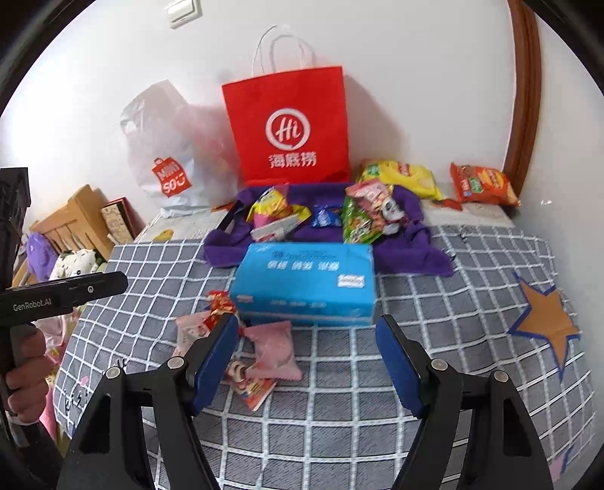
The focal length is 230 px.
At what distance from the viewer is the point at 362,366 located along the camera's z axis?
0.220 m

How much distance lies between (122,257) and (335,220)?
17.84 inches

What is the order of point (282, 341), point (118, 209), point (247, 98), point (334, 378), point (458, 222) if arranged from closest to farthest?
point (334, 378) < point (282, 341) < point (247, 98) < point (458, 222) < point (118, 209)

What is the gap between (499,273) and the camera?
272mm

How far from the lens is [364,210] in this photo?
1.138ft

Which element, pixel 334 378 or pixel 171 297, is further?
pixel 171 297

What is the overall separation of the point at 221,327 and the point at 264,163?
0.423 meters

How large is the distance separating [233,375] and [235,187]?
419 mm

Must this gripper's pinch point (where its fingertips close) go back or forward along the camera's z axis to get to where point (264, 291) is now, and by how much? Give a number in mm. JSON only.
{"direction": "forward", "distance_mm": 109}

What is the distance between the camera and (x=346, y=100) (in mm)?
422

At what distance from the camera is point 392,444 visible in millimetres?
149

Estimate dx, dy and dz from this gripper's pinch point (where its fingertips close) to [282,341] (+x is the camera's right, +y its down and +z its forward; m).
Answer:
(-0.027, 0.055, 0.108)

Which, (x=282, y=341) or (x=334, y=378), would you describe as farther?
(x=282, y=341)

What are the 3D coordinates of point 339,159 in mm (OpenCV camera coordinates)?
(64, -187, 419)

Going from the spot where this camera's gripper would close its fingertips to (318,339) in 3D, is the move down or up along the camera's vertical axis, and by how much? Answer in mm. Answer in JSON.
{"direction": "down", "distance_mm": 57}

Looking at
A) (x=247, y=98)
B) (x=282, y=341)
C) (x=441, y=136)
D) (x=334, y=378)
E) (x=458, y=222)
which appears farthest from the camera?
(x=441, y=136)

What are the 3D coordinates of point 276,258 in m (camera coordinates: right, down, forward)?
(-0.035, 0.003, 0.266)

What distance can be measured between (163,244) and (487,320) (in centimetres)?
55.7

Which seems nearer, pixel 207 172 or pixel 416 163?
pixel 207 172

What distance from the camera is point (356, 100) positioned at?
1.372 feet

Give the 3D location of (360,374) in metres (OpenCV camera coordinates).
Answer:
(0.055, 0.122, 0.213)

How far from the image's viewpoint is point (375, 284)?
0.298m

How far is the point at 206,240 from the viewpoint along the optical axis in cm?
34.5

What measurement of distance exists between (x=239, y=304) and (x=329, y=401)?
0.142 metres

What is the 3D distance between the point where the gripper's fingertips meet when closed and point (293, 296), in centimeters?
10.3

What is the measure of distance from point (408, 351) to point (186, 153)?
48.9cm

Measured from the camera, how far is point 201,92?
413 millimetres
